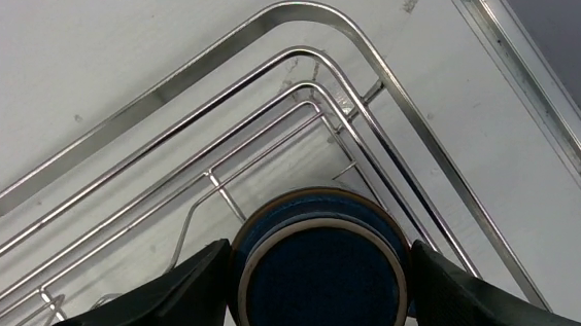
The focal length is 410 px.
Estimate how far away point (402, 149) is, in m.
0.23
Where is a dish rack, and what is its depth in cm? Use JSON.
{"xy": [294, 73], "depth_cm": 22.4}
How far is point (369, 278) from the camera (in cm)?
12.0
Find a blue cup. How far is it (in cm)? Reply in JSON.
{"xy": [322, 299], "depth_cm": 12.0}
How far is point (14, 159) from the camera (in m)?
0.23
